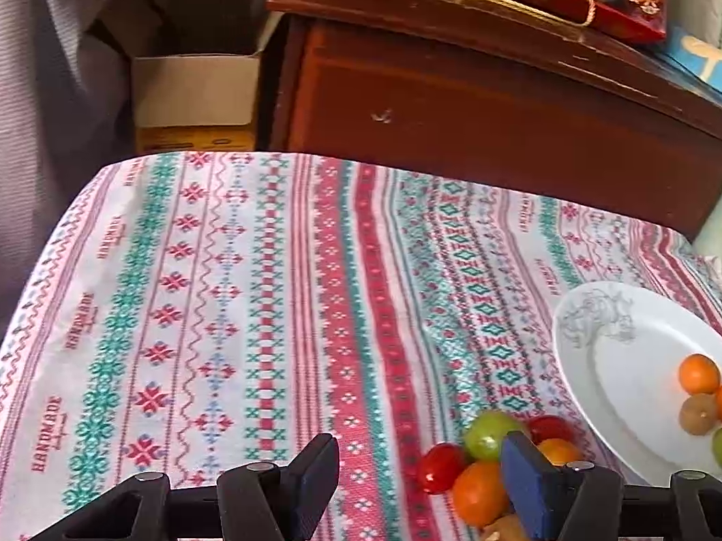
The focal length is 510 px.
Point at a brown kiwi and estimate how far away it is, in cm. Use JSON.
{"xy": [699, 415], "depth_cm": 28.9}
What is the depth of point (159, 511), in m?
0.08
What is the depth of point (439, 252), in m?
0.36
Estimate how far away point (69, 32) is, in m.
0.28
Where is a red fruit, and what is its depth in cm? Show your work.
Pixel: (442, 465)
Edges: (423, 490), (456, 445)
Size in pixels = sqrt((456 - 423)^2 + (490 - 445)^2) = 56 px
True size ≈ 2.6 cm
Distance from the camera = focal length * true size / size in pixels = 510 * 2.6 / 56 = 23.7 cm
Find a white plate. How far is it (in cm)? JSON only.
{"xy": [624, 341], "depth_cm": 35.1}
